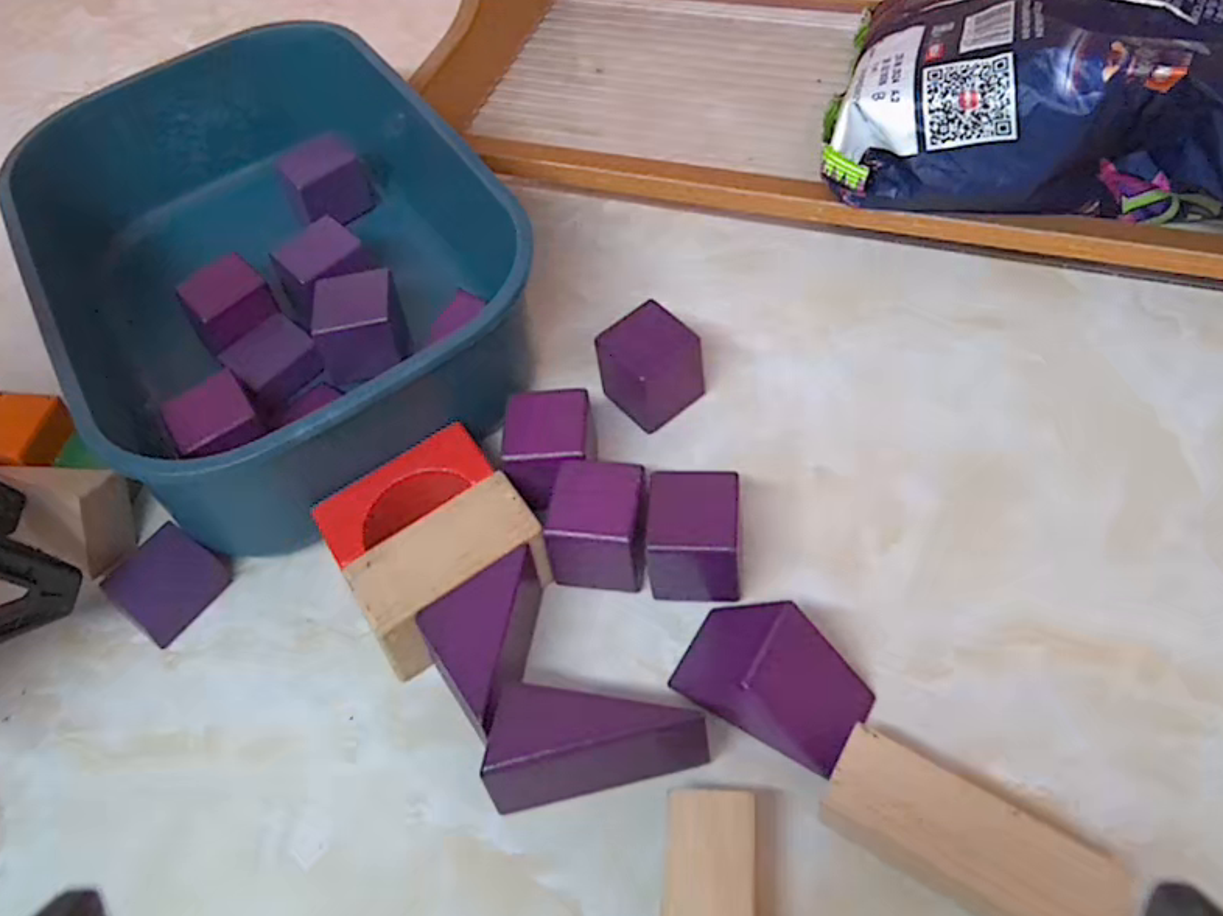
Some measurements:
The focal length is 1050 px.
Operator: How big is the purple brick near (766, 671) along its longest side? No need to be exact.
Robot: about 5 centimeters
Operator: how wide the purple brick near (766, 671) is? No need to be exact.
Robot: about 3 centimeters
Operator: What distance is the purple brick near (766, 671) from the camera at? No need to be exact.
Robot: about 30 centimeters
